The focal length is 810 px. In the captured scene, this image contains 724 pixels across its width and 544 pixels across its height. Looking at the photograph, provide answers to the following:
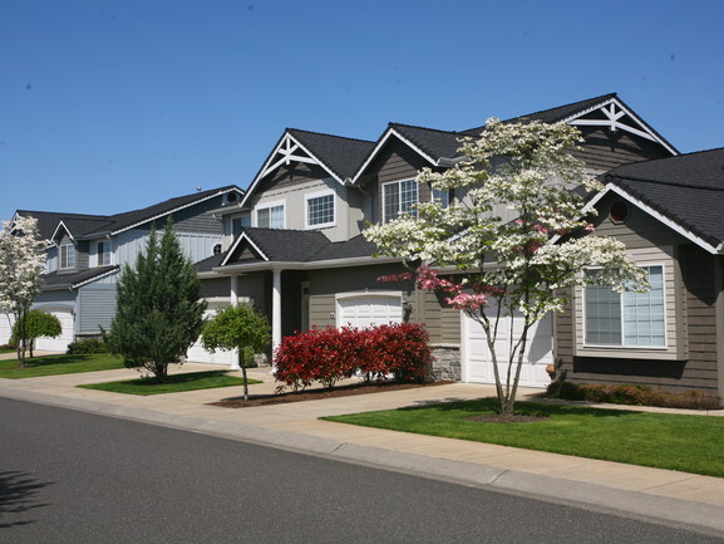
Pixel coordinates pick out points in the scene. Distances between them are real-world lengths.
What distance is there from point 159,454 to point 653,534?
24.1ft

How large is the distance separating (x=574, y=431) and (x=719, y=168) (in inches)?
388

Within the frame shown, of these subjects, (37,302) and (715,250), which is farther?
(37,302)

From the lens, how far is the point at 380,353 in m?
21.0

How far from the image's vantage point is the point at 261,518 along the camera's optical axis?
798 centimetres

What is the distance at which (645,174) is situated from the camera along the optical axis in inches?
816

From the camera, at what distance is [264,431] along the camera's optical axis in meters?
14.2

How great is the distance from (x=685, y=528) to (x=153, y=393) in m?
16.5

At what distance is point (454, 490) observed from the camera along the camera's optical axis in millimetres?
9430

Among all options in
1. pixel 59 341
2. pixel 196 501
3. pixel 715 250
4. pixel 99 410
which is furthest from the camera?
pixel 59 341

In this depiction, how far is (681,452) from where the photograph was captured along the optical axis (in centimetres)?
1075

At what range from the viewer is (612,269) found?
1388 centimetres

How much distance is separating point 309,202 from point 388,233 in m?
14.2

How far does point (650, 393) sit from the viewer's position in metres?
16.0

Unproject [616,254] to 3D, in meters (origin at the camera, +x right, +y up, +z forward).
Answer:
(4.18, 0.29, 13.33)

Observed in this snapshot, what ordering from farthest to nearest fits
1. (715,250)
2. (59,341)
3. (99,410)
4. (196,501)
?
(59,341) → (99,410) → (715,250) → (196,501)

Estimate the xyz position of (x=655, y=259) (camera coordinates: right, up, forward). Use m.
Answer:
(5.82, 0.25, 16.10)

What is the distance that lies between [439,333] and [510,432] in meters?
9.32

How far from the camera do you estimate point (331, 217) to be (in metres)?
27.6

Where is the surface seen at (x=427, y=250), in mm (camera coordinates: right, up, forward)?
(1141, 373, 14235)

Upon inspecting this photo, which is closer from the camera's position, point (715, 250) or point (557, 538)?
point (557, 538)

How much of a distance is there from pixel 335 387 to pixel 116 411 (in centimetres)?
568
